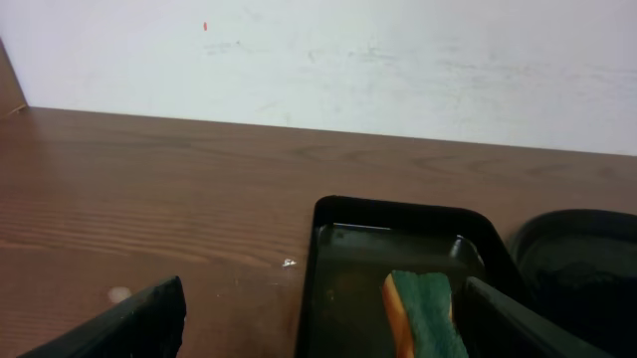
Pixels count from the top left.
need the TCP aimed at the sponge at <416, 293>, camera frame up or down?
down
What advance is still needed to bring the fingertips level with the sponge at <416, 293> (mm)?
~123 mm
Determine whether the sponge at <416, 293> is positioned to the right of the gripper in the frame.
yes
